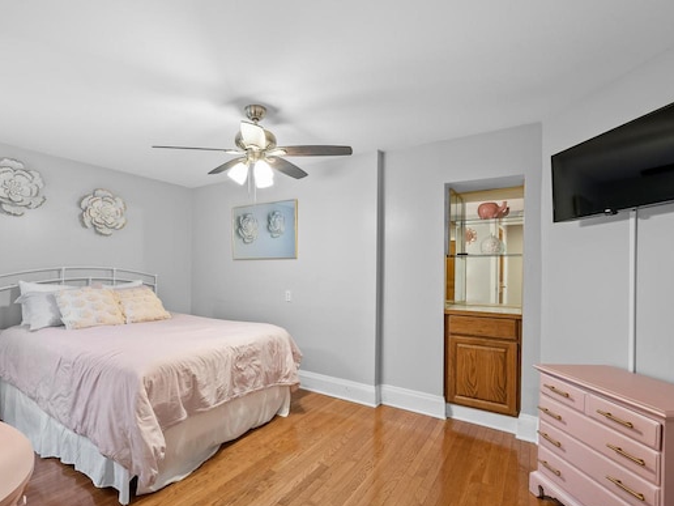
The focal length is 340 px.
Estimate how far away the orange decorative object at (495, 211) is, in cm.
316.8
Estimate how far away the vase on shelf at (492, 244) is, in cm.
319.9
